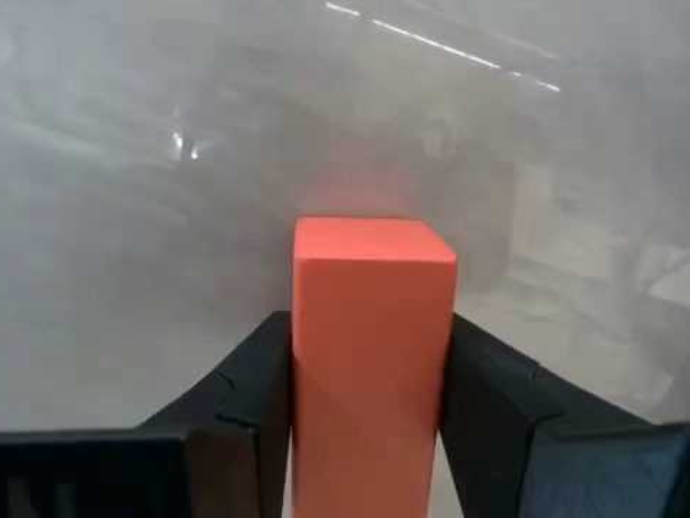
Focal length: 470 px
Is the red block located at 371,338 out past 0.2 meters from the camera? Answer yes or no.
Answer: No.
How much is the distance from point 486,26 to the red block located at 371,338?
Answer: 0.066 meters.
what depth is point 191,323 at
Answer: 0.111 meters.
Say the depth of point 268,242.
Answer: 0.106 meters.
